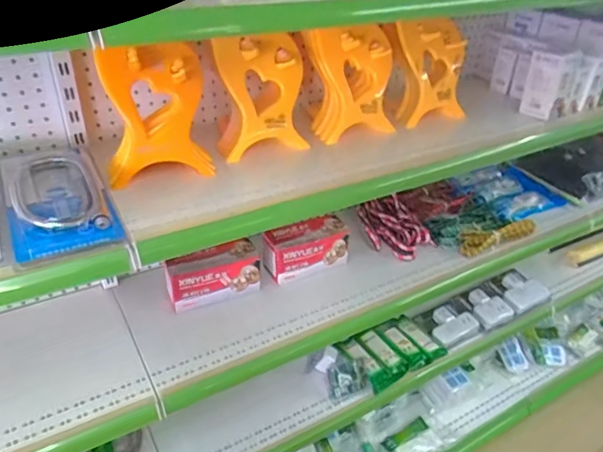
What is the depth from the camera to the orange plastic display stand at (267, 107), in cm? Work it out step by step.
Opposite edges: (229, 36), (238, 161)
Actual size across the line of sight ≈ 23.0 cm
Size in the image = √((238 − 229)² + (161 − 36)²) = 125 px
Focal length ≈ 500 px
Depth = focal length × actual size ÷ size in the image = 500 × 23.0 ÷ 125 = 92.0 cm
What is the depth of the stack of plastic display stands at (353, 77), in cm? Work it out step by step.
Opposite edges: (332, 27), (332, 144)
Actual size across the line of sight ≈ 23.4 cm
Size in the image = 144 − 27 = 117 px
Depth = focal length × actual size ÷ size in the image = 500 × 23.4 ÷ 117 = 100.0 cm
